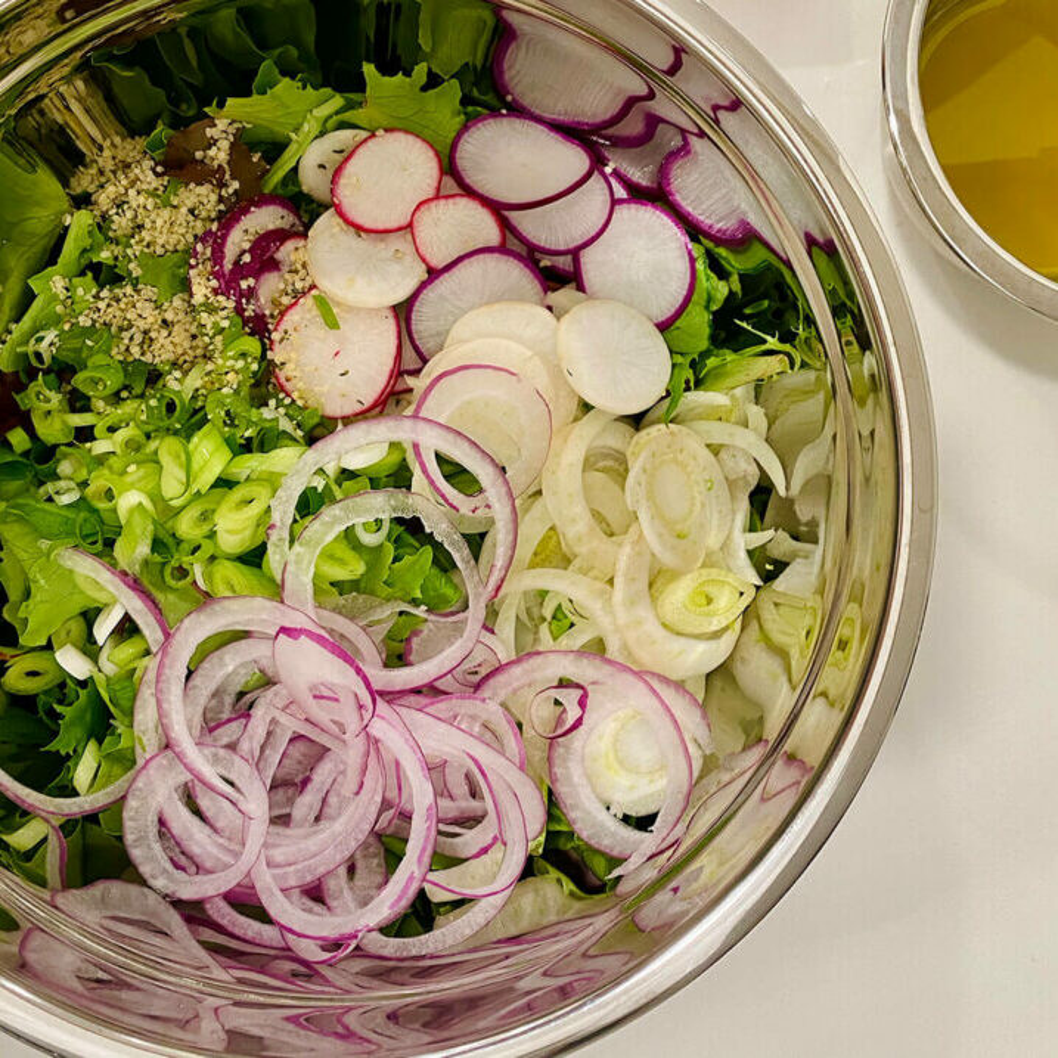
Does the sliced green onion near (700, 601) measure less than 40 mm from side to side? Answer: Yes
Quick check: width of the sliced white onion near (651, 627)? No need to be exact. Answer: 31 mm
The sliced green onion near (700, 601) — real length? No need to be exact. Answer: 26 mm
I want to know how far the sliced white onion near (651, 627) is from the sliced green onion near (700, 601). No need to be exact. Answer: 15 mm
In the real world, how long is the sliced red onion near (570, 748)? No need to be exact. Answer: 59 mm
